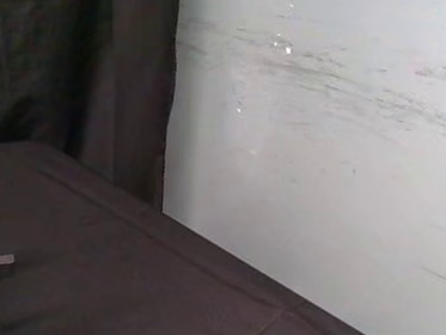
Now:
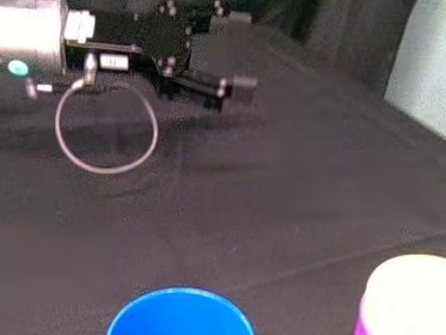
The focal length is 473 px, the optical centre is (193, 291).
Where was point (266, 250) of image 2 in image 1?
out of view
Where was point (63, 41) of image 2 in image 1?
out of view
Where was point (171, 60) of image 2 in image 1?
out of view
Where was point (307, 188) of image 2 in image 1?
[97, 331]
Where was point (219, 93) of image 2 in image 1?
out of view
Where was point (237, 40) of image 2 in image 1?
[9, 163]
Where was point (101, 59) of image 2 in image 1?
out of view
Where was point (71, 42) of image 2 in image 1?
out of view
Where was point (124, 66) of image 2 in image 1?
out of view
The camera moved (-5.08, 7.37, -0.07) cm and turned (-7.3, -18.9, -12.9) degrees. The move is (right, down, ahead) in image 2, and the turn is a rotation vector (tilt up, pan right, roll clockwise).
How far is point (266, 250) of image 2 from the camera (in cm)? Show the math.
In image 1: out of view, so can't triangulate
Depth: about 37.6 cm
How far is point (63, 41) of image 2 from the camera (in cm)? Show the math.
In image 1: out of view, so can't triangulate
Depth: about 34.9 cm
